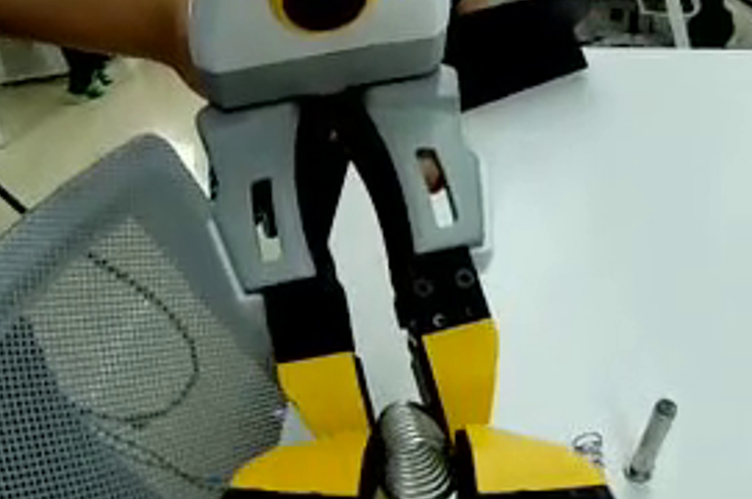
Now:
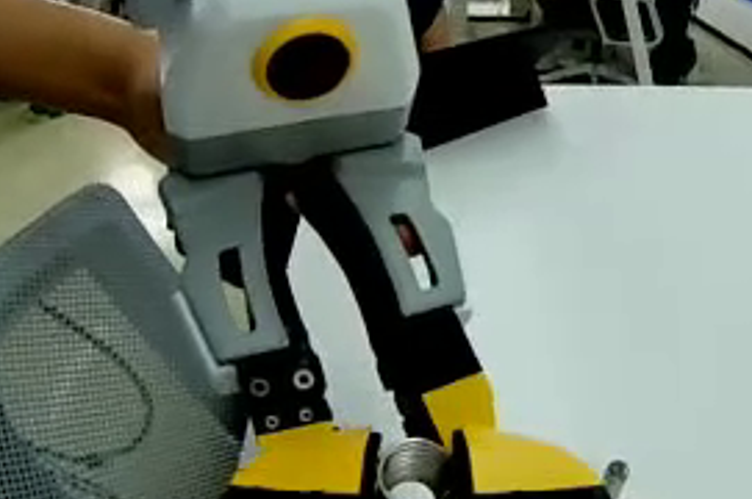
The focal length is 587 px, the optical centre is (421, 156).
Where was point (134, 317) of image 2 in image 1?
[181, 270]
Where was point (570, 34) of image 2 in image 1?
[607, 4]
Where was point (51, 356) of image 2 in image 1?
[99, 309]
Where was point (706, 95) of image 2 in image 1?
[738, 57]
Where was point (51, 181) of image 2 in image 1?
[90, 161]
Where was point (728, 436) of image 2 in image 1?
out of view
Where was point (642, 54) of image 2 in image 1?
[679, 24]
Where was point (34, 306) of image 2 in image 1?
[83, 255]
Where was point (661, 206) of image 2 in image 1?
[702, 165]
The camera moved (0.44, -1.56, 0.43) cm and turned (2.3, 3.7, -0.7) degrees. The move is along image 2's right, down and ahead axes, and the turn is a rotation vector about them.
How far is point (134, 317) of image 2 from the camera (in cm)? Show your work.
In image 1: (181, 270)
Lens distortion: too large to triangulate
Depth ~ 30.1 cm
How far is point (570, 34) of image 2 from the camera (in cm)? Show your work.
In image 1: (607, 4)
Lens distortion: too large to triangulate
Depth ~ 260.3 cm
